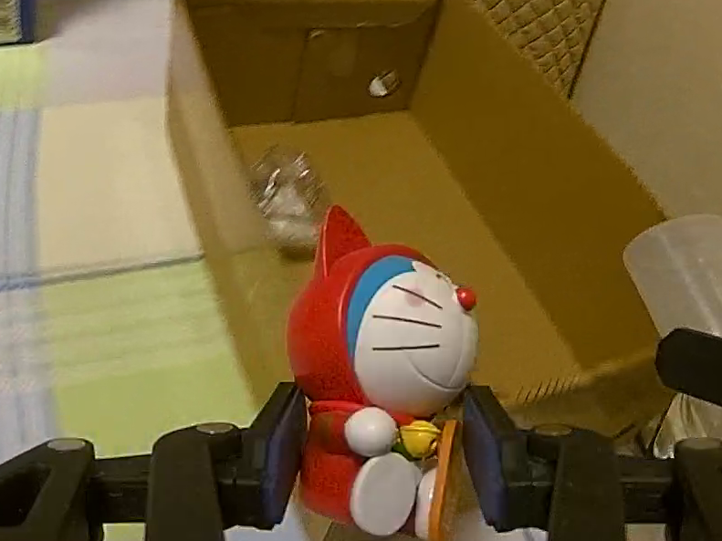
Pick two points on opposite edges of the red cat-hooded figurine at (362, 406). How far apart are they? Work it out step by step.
Physical span ≈ 6.1 cm
Opposite edges: (332, 518), (407, 246)
Span in pixels = √((407 − 332)² + (518 − 246)²) = 282 px
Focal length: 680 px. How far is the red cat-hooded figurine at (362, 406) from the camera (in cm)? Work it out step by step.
Distance from the camera = focal length × physical span / span in pixels = 680 × 6.1 / 282 = 14.7 cm
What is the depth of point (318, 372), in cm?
14.2
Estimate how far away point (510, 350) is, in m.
0.44
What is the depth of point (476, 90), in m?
0.50
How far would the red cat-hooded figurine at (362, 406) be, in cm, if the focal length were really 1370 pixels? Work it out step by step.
Distance from the camera = focal length × physical span / span in pixels = 1370 × 6.1 / 282 = 29.6 cm
